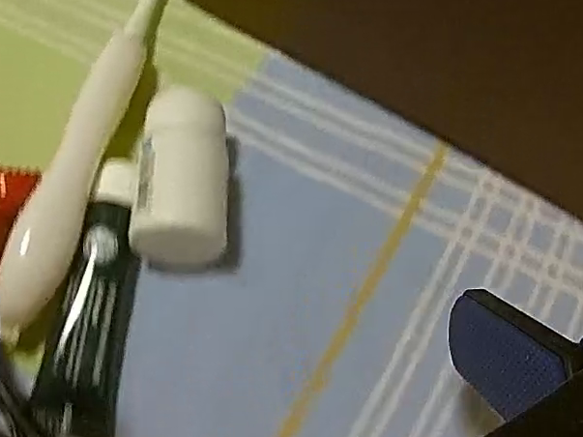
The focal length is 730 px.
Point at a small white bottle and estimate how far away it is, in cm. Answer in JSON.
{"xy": [180, 189], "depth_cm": 19.6}
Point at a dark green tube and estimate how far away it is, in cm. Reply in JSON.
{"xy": [88, 324], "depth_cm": 19.2}
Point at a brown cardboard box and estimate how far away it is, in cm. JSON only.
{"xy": [557, 53], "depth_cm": 15.9}
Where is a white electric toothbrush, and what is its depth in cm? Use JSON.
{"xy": [73, 179], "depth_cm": 20.6}
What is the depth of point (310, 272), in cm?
20.4
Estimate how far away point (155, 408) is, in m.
0.186
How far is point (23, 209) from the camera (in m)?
0.201
